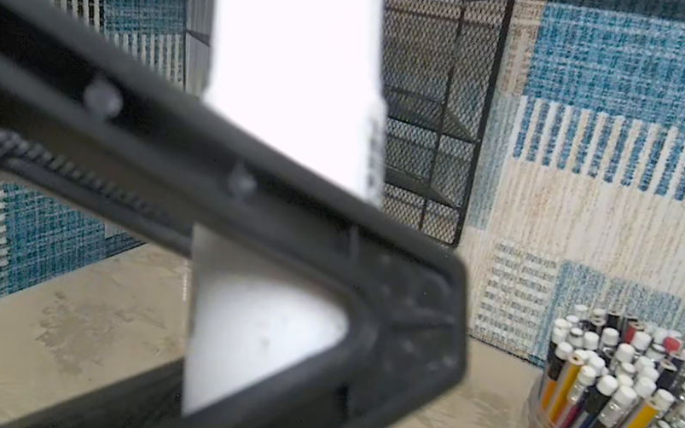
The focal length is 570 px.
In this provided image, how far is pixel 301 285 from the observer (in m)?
0.065

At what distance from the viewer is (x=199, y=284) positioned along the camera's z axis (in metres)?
0.070

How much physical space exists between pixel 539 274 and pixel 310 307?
2.077 ft

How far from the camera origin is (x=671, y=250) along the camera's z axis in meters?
0.597

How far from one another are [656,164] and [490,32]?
19.3 cm

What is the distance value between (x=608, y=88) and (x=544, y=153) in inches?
3.18

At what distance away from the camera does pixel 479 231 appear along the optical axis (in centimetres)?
68.1

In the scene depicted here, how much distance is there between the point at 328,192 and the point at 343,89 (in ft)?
0.056

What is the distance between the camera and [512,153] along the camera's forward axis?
650 millimetres

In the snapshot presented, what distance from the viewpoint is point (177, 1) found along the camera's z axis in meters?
0.759

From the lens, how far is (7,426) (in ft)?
0.254

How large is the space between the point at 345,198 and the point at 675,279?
624 mm

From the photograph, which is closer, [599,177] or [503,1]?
[503,1]

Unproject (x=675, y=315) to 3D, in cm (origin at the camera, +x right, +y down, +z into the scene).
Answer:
(31.5, 9.3, 60.4)

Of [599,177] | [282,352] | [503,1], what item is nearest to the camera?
[282,352]

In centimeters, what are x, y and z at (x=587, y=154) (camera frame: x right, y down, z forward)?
(23.7, -5.3, 61.5)

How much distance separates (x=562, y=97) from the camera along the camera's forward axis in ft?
2.016

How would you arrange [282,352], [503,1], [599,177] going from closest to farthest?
[282,352], [503,1], [599,177]

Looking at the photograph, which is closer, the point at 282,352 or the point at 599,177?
the point at 282,352

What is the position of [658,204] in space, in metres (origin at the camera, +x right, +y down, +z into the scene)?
(0.294, -0.007, 0.594)

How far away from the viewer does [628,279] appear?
0.618m

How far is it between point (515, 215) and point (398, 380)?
2.030 feet
